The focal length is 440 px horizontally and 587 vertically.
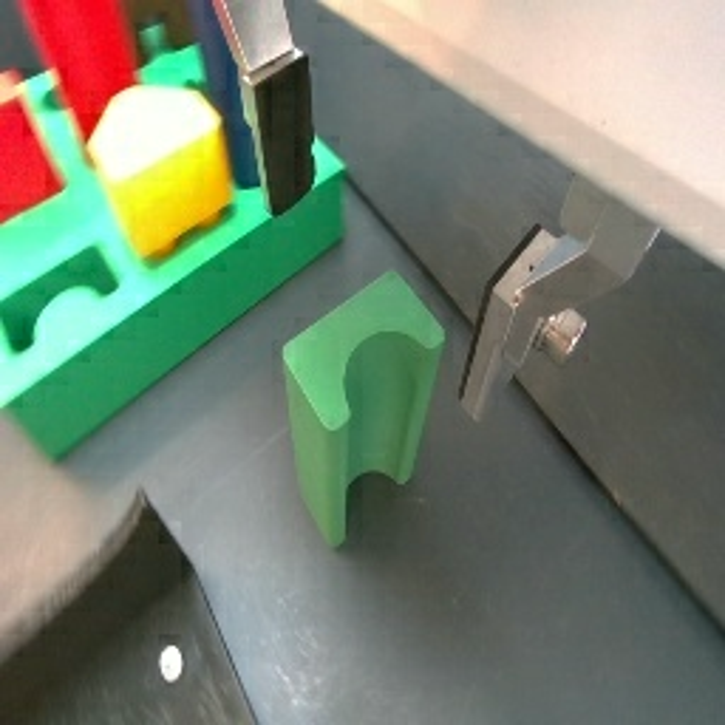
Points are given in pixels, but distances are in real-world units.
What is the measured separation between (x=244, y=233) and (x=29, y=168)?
0.14 metres

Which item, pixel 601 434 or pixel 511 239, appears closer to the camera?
pixel 601 434

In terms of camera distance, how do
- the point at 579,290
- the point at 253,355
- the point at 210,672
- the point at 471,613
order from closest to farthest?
the point at 579,290 < the point at 210,672 < the point at 471,613 < the point at 253,355

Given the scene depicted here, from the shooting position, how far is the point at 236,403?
0.28 meters

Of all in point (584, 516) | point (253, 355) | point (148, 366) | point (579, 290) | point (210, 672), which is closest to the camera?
point (579, 290)

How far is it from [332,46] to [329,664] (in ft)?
1.20

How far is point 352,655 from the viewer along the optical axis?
218mm

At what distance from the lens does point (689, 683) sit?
0.21 meters

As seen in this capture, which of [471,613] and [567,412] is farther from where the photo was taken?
[567,412]

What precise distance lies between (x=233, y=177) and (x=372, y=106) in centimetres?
13.3

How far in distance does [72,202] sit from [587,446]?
345 millimetres

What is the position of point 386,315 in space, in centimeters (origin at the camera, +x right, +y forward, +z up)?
(1.3, 18.4, 1.5)

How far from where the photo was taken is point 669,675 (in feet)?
0.71

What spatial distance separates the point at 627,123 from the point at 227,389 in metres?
0.26

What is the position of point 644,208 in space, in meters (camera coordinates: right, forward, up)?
(0.043, 0.066, 0.017)

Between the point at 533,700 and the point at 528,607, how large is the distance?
33 mm

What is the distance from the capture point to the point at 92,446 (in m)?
0.27

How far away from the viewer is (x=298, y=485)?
0.26m

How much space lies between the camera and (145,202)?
23.7cm

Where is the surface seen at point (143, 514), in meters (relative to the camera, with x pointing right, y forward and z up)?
(-0.084, 0.175, -0.045)

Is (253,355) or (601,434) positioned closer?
(601,434)

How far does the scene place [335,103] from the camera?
385mm

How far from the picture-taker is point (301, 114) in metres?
0.15
